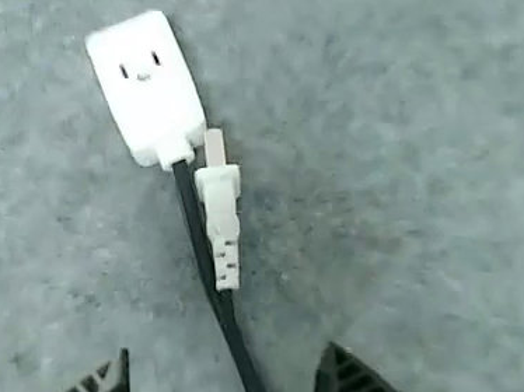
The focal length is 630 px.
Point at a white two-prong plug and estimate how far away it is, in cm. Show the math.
Position in the image: (217, 181)
Opposite edges: (217, 129), (217, 290)
Apparent size = 290 - 129 = 161 px
True size: about 5.8 cm
Depth = focal length * true size / apparent size = 630 * 5.8 / 161 = 22.7 cm
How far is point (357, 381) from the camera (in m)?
0.111
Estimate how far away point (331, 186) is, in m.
0.224
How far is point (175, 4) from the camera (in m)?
0.252
